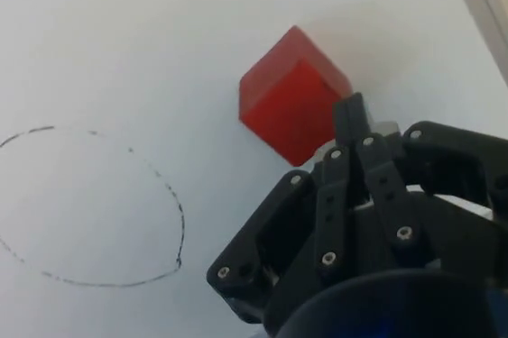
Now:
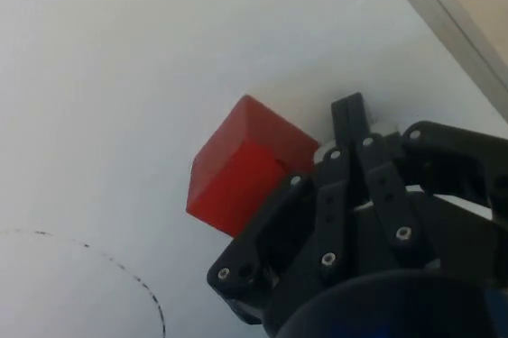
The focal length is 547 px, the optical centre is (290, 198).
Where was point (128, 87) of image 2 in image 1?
[195, 7]
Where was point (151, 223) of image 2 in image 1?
[190, 135]
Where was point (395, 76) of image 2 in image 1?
[423, 27]
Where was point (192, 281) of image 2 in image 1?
[216, 195]
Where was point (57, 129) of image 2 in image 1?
[126, 37]
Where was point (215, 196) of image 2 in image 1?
[267, 106]
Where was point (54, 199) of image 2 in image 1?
[110, 102]
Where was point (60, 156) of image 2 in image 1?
[124, 62]
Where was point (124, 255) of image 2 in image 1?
[162, 163]
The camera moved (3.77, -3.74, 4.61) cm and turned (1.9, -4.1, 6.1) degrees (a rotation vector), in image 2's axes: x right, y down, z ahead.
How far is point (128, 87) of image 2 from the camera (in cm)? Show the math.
Same point in image 1: (195, 7)
Lens distortion: small
With the camera's turn undone = (195, 7) rotated by (-1.9, 4.1, -6.1) degrees = (217, 38)
Disparity in x = 217 − 128 = 89 px
Pixels from centre = 217 − 290 = -73 px
Depth = (focal length × move right − pixels from centre × move ahead) ÷ disparity = (547 × 3.77 − (-73) × 4.61) ÷ 89 = (2062.19 − (-336.53)) ÷ 89 = 2398.72 ÷ 89 = 27.0 cm
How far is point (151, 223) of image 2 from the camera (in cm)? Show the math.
Same point in image 1: (190, 135)
Lens distortion: small
With the camera's turn undone = (190, 135) rotated by (-1.9, 4.1, -6.1) degrees = (225, 163)
Disparity in x = 225 − 151 = 74 px
Pixels from centre = 225 − 290 = -65 px
Depth = (focal length × move right − pixels from centre × move ahead) ÷ disparity = (547 × 3.77 − (-65) × 4.61) ÷ 74 = (2062.19 − (-299.65)) ÷ 74 = 2361.84 ÷ 74 = 31.9 cm
